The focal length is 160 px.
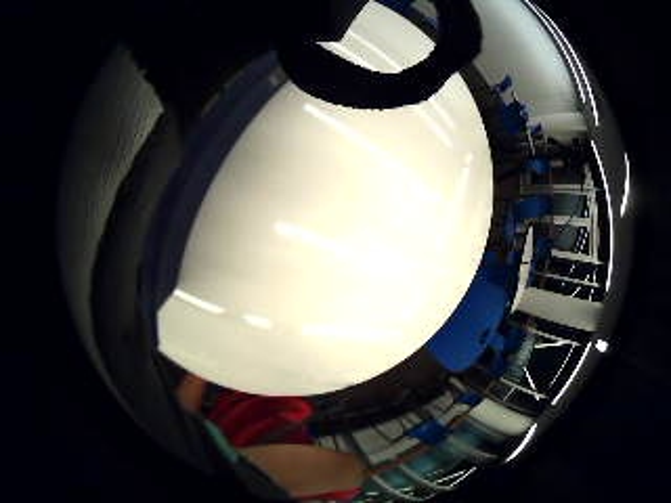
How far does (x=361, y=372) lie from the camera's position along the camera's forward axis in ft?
0.90

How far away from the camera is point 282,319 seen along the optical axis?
0.610ft

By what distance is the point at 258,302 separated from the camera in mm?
171

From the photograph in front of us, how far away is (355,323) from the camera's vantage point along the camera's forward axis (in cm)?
24.3

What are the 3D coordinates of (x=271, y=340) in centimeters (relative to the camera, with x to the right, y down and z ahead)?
(-9.5, 13.6, 18.3)

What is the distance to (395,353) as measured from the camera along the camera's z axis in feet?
1.00

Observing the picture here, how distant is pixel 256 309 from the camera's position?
6.71 inches

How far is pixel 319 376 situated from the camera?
234mm

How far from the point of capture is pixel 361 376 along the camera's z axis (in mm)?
275

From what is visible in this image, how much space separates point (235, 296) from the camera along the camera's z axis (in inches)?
6.24
